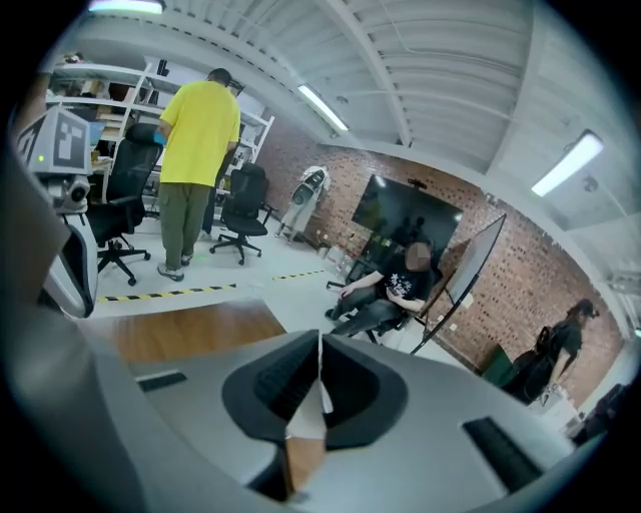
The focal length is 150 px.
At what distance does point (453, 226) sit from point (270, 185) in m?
5.027

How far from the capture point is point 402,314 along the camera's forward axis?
3.747 feet

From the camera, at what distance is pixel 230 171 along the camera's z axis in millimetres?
2038

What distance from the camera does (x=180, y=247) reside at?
40.21 inches

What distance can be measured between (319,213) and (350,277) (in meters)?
1.706

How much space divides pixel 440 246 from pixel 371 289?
98.1 cm

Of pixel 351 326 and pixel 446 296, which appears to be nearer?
pixel 351 326

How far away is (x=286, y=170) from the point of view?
4259 millimetres

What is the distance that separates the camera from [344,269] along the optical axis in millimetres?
2619

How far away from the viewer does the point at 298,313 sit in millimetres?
1446

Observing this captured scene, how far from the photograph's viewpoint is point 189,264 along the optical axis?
50.81 inches

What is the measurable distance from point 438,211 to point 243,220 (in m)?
2.323

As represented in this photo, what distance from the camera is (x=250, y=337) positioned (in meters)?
0.280

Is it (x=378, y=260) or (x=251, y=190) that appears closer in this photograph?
(x=251, y=190)

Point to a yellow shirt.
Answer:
(195, 150)

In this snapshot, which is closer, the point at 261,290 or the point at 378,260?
the point at 261,290

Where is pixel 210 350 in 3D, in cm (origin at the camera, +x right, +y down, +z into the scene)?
(-19.7, 17.6, 21.2)

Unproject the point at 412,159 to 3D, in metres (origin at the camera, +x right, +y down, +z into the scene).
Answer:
(1.657, -1.676, 2.198)
